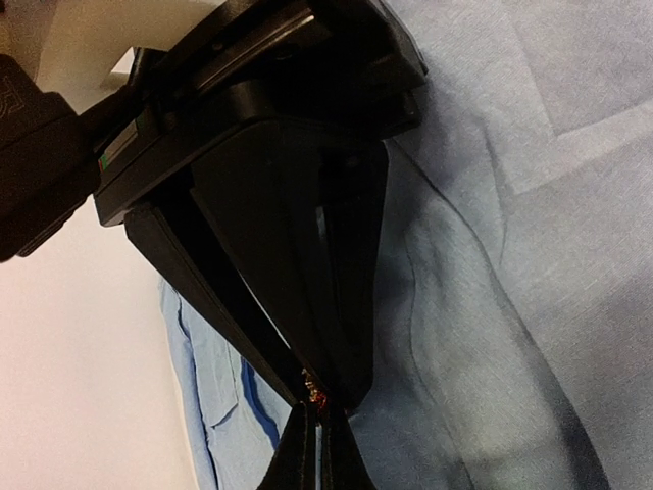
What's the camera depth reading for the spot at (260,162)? 6.1 centimetres
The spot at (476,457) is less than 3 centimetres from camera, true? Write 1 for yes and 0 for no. 0
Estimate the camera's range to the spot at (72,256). 60.9 centimetres
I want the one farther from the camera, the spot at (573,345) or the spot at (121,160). The spot at (121,160)
